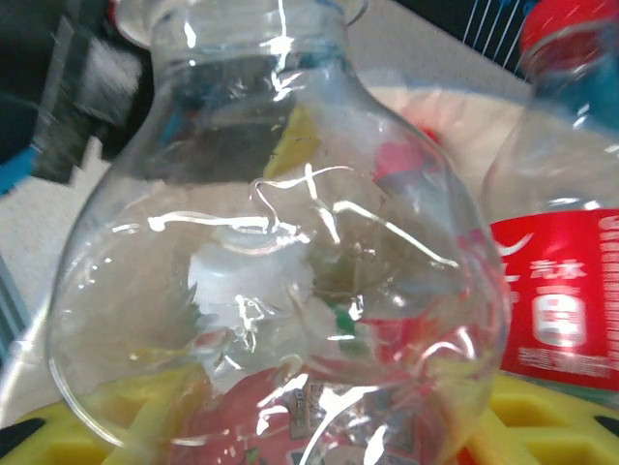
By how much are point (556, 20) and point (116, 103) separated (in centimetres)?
14.8

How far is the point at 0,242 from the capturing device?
1.644 feet

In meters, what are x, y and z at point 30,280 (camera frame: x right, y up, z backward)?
(-0.354, -0.055, -0.472)

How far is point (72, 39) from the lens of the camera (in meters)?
0.092

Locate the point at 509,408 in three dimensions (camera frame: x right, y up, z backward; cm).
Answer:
(3.6, -3.1, -6.8)

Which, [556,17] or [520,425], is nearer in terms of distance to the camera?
[520,425]

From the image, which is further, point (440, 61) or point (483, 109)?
point (440, 61)

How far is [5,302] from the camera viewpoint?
459 millimetres

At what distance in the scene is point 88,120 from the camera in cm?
10.1

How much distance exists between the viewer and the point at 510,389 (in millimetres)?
70

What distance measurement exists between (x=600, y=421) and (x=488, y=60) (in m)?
0.606

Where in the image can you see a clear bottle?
(280, 262)

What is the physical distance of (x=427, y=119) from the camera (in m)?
0.162

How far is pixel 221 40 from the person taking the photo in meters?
0.118

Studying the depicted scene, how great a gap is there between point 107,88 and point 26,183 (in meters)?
0.568

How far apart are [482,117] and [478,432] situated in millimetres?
133

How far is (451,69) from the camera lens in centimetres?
55.0

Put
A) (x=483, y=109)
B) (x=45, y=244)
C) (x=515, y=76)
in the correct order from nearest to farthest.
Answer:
(x=483, y=109) < (x=45, y=244) < (x=515, y=76)
